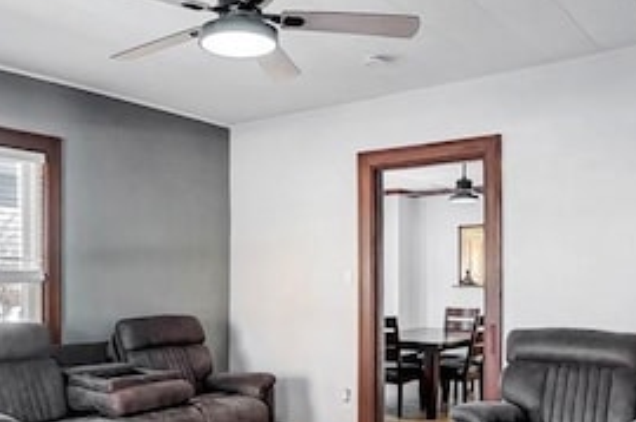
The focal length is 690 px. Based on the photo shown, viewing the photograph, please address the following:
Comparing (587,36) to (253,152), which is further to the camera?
(253,152)

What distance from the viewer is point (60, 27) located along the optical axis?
153 inches

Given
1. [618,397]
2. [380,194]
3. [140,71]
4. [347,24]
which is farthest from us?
[380,194]

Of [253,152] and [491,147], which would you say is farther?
[253,152]

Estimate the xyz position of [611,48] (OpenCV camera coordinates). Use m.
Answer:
(1.76, -0.95, 4.55)

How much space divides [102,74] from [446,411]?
16.2ft

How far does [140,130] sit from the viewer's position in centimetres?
552

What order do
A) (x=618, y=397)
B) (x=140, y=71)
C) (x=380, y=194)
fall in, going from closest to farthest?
(x=618, y=397), (x=140, y=71), (x=380, y=194)

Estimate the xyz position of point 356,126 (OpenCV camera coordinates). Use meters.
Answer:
(0.28, -0.64, 5.62)

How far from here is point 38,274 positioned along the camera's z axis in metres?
4.68

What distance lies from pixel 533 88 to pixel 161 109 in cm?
284

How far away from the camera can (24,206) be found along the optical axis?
186 inches

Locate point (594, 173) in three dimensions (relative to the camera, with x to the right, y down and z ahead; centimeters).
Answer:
(171, -21, 458)

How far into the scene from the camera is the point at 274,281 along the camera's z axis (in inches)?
235

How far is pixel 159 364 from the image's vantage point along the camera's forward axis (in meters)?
4.93

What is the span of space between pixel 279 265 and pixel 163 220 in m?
1.06

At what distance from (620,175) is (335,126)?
217 cm

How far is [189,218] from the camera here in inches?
233

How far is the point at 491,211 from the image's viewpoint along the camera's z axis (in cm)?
491

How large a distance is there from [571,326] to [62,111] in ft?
12.4

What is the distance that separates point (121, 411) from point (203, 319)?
200cm

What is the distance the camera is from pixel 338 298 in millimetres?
5564

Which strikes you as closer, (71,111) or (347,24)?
(347,24)
